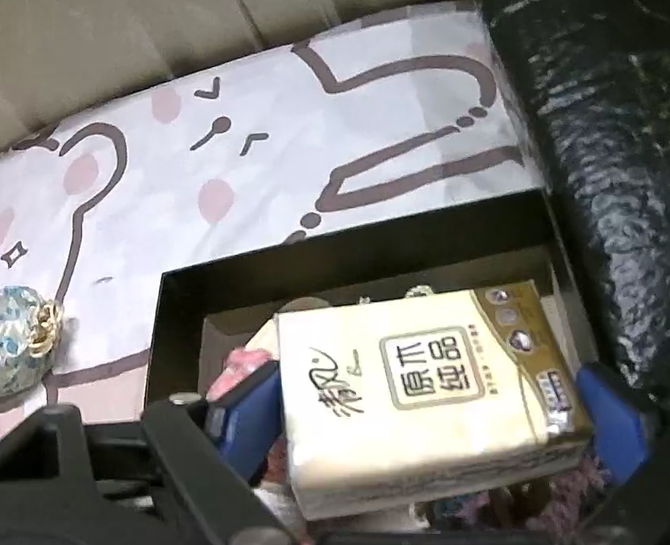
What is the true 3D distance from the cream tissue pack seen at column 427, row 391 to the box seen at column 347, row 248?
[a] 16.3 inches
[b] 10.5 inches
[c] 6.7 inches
c
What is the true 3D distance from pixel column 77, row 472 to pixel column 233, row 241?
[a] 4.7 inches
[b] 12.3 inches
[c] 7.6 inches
b
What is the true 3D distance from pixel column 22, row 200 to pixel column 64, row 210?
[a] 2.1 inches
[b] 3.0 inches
b
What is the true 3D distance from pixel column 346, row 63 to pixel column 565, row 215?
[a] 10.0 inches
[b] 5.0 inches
a
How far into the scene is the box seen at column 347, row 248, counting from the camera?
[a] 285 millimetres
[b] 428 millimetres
a
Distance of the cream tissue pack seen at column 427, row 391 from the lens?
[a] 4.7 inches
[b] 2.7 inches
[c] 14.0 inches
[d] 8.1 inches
a
